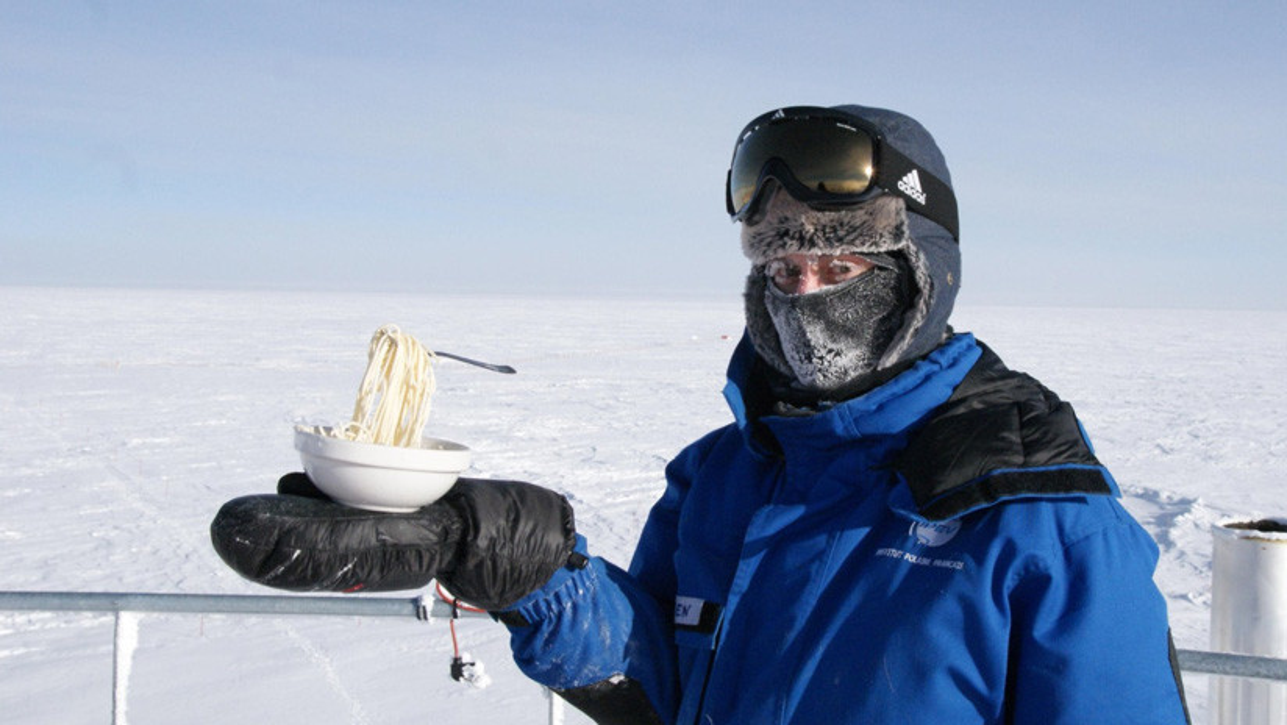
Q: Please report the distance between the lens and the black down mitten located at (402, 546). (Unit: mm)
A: The depth is 1420 millimeters.
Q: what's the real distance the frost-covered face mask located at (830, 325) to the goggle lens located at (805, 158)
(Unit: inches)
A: Close to 7 inches.
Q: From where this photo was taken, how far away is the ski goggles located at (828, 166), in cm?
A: The depth is 152 centimeters.
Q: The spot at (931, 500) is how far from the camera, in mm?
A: I'd say 1313 millimeters.
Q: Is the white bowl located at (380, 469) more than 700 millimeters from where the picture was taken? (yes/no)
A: Yes.
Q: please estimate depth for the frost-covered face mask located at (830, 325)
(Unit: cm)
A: Somewhere near 151 centimeters.
